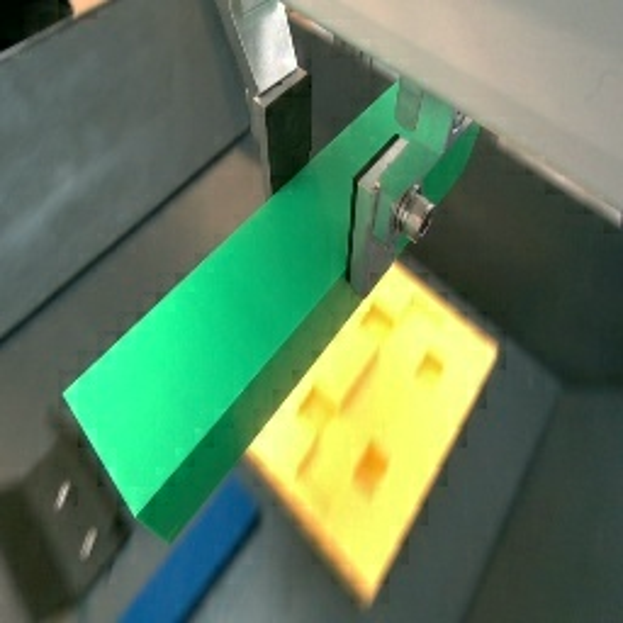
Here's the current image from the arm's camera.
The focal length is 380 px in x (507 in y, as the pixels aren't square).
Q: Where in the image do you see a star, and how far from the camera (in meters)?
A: Star not found.
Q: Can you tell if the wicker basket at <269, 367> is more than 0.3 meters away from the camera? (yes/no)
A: No wicker basket in view.
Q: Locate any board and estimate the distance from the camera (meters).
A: <402, 414>, 0.370 meters
